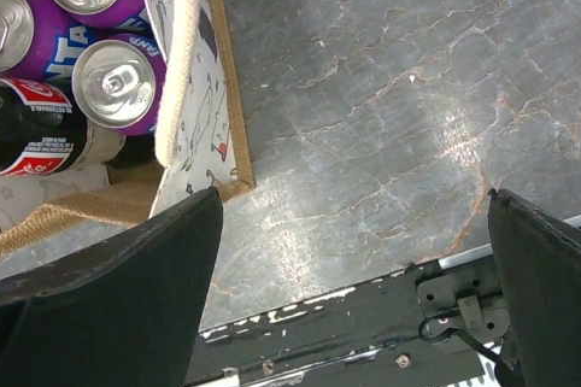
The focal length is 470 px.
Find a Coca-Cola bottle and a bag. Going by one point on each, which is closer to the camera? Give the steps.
Coca-Cola bottle: pixel (30, 130), depth ≈ 26.4 cm
Bag: pixel (205, 152), depth ≈ 32.3 cm
Compare the depths: 26.4 < 32.3
Closer to the camera: Coca-Cola bottle
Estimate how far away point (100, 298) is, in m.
0.079
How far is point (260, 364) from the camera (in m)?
0.429
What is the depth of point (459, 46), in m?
0.379
